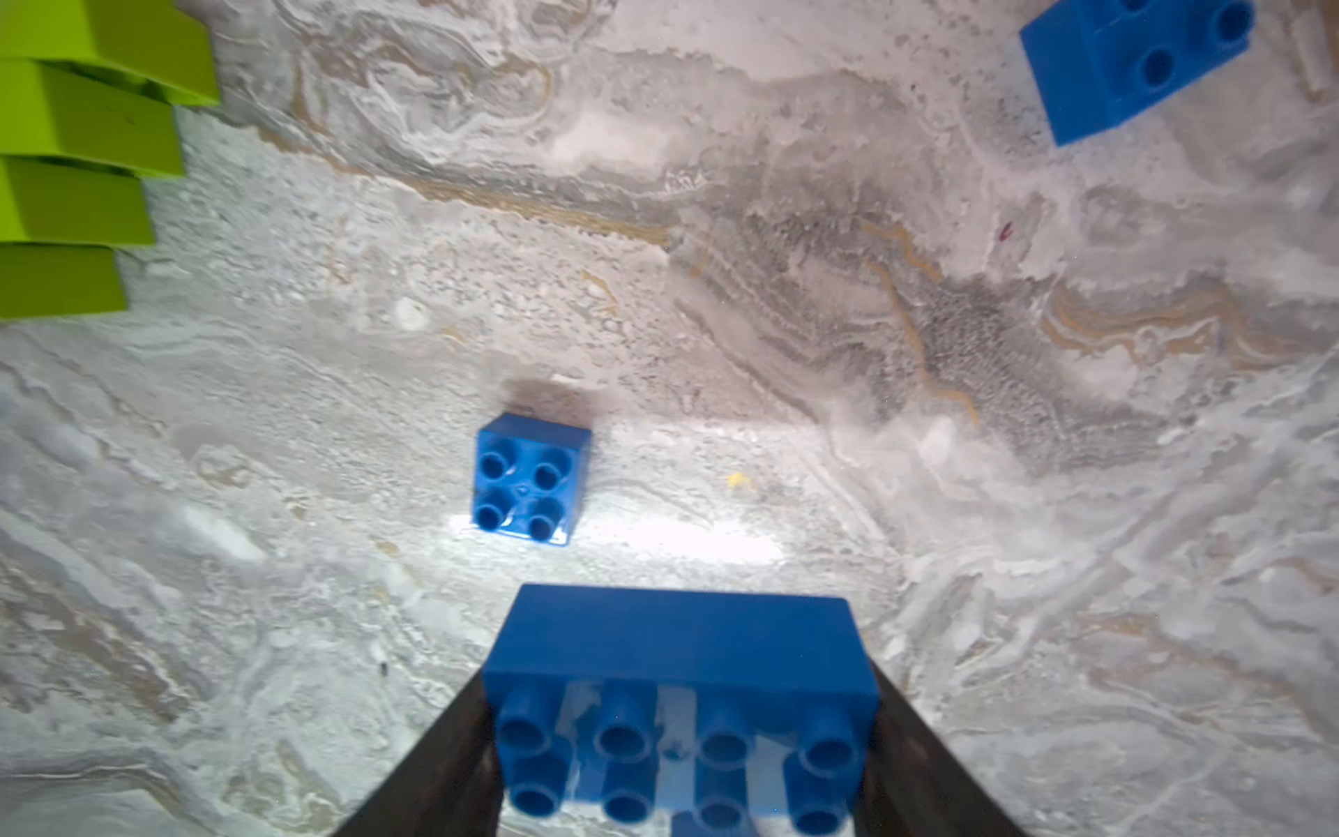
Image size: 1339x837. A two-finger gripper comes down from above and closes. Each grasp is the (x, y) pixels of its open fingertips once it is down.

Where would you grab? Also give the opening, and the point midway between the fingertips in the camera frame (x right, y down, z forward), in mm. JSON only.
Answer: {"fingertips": [[460, 452], [619, 487]], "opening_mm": 54, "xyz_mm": [-44, 19, 158]}

